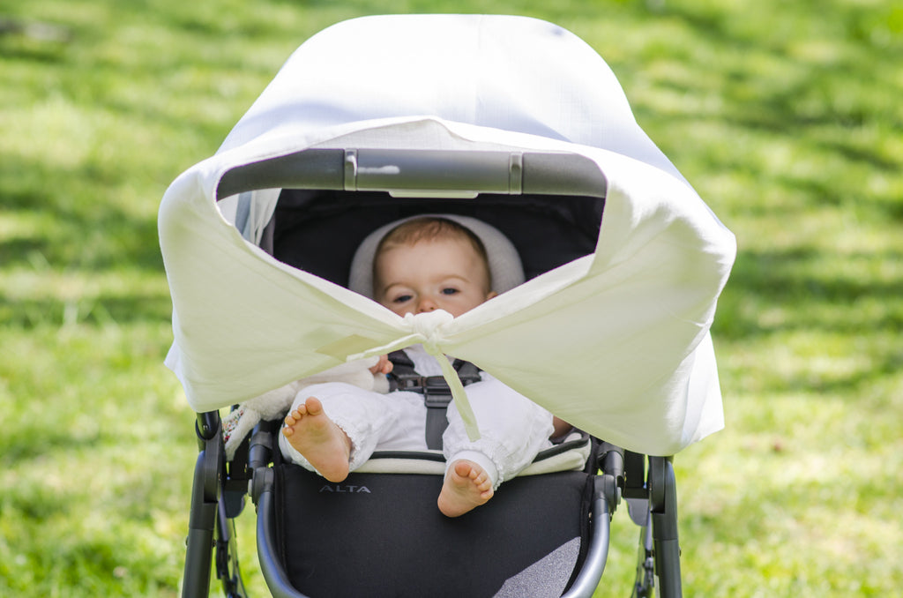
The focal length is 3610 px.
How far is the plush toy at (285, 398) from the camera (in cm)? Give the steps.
Opposite edges: (224, 436), (391, 364)
Actual span ~ 15.7 cm
Apparent span = sqrt((391 - 224)**2 + (436 - 364)**2) = 182 px
Depth = focal length * actual span / apparent span = 3610 * 15.7 / 182 = 311.4 cm
